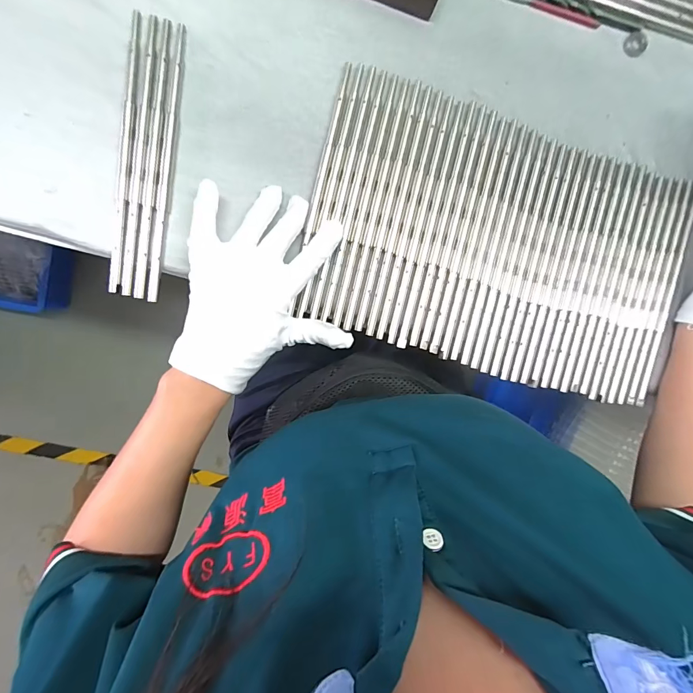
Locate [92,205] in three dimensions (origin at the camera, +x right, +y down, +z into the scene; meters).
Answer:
(-0.196, -0.109, 0.291)

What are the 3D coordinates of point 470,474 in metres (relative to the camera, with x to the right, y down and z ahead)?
(0.068, 0.071, 0.208)

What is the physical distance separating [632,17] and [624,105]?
0.234ft

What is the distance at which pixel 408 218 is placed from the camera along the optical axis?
0.320m

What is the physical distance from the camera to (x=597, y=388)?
0.348m

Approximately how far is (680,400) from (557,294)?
5.52 inches

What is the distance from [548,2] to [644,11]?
0.089 meters

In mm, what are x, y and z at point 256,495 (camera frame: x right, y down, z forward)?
(-53, 87, 219)

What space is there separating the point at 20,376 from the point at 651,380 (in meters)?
1.383

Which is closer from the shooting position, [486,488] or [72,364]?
[486,488]

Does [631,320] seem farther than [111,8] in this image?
Yes

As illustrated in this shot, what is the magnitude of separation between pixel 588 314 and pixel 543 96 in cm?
19.5

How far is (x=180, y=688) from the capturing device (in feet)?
0.518

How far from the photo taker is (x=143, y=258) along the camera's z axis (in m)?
0.297

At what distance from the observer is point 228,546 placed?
20.3cm

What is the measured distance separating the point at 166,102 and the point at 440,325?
28.2 centimetres

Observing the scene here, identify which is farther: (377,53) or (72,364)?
(72,364)

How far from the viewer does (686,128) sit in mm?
342

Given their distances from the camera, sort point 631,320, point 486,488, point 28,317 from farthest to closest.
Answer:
point 28,317 → point 631,320 → point 486,488

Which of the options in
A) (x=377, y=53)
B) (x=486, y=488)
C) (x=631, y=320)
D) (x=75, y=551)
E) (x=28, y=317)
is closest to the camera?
(x=486, y=488)

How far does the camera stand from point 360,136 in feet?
1.023

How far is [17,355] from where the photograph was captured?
40.71 inches

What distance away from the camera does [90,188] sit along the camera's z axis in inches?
11.46
